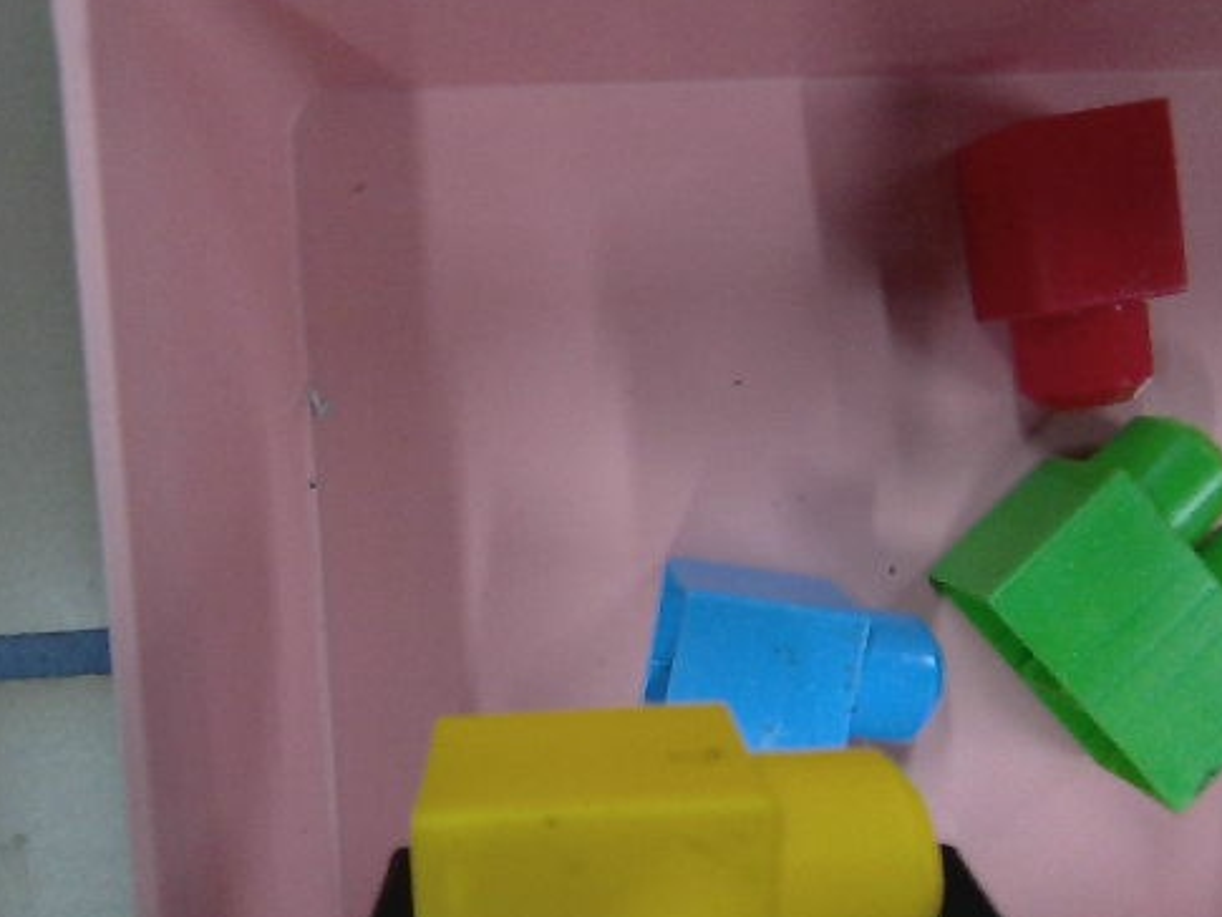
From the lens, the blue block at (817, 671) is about 0.235 m away.
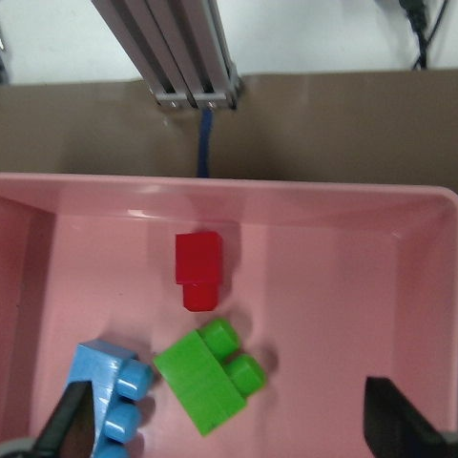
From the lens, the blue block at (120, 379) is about 0.335 m away.
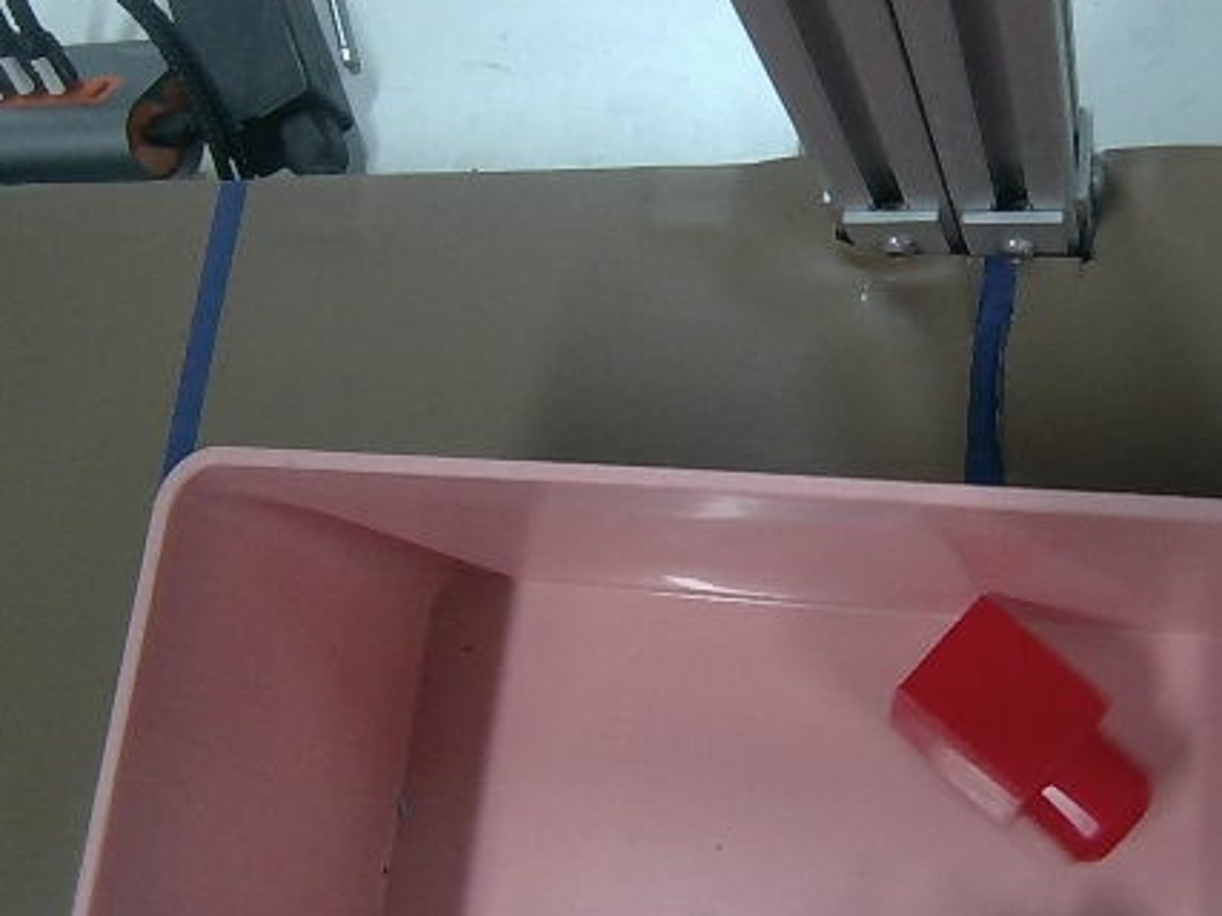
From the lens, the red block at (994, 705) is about 0.303 m away.
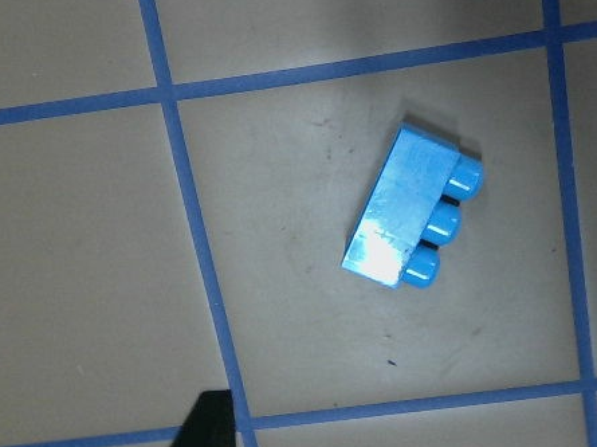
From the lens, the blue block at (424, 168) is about 0.362 m away.
